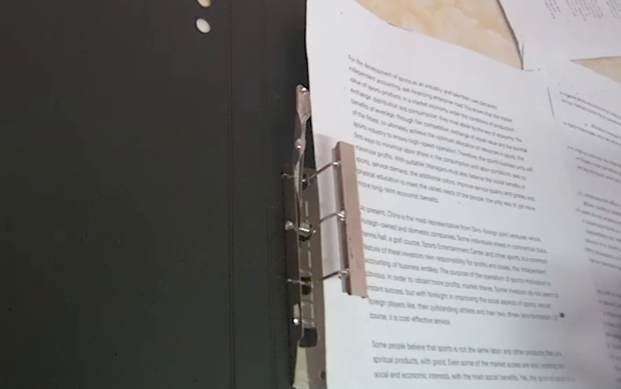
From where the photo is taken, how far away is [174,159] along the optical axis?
0.711 feet

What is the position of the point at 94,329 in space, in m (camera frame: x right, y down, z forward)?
(-0.082, 0.048, 0.175)

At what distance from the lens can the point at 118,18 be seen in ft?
0.728

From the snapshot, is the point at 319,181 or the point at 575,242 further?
the point at 575,242

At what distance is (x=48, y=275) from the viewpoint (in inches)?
6.73

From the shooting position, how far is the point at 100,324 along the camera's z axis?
0.580 ft

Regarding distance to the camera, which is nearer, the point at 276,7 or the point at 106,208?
the point at 106,208

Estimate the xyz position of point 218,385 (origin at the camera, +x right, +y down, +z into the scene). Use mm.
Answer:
(-39, 72, 197)

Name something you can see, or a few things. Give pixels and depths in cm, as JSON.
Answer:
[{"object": "metal clip", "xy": [326, 222], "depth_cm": 23.7}]

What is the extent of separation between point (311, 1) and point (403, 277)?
0.496 ft

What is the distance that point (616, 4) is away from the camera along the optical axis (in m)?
0.520

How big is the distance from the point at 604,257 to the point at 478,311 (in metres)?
0.136

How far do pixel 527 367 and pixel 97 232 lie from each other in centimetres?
24.1

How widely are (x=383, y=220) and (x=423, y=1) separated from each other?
164 millimetres

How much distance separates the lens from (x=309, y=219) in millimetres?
240

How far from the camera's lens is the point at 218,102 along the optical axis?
240 millimetres

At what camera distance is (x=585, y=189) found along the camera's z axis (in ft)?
1.295

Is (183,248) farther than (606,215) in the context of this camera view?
No
